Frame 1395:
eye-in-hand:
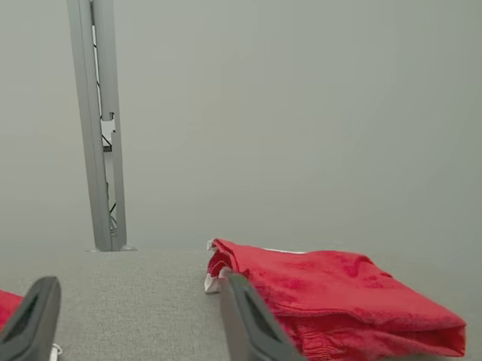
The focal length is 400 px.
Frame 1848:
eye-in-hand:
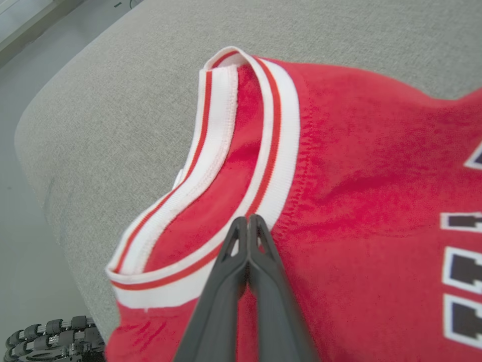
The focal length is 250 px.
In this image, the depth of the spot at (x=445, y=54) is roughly 18.8 cm.
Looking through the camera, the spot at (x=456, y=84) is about 16.9 cm away.
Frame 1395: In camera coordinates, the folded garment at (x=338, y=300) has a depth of 30.5 cm.
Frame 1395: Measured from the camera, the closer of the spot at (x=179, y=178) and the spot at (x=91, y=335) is the spot at (x=91, y=335).
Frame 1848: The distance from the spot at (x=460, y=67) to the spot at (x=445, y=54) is 1.7 cm.
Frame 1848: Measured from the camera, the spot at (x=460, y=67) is 17.7 cm away.
